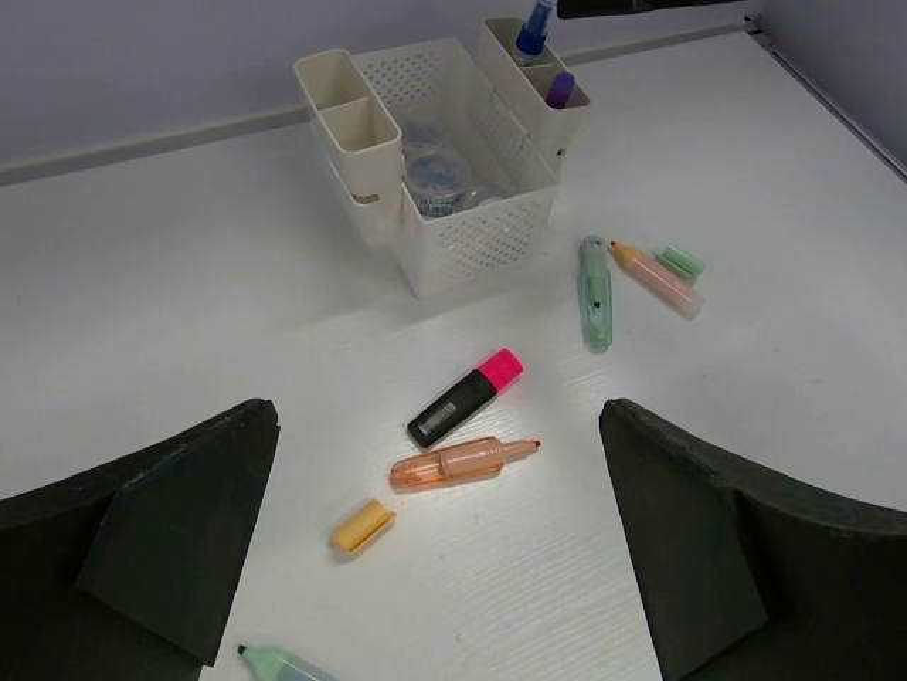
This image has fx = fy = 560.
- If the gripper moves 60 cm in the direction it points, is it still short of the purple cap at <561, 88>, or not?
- nope
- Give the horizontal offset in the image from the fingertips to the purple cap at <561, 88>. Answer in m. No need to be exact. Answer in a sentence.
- Measured sideways from the fingers, the position of the purple cap at <561, 88> is 0.09 m right.
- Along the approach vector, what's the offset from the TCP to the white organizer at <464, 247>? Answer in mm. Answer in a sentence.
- Looking down the gripper's axis, the fingertips are behind the white organizer at <464, 247> by 264 mm.
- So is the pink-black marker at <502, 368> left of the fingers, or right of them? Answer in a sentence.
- In the photo, the pink-black marker at <502, 368> is found to the right of the gripper.
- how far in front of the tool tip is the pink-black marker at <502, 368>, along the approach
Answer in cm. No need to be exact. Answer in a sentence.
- The along-axis distance from the fingertips to the pink-black marker at <502, 368> works out to 19 cm.
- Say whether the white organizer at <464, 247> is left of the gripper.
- nope
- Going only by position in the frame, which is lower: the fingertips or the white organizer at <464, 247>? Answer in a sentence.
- The fingertips are lower in the frame.
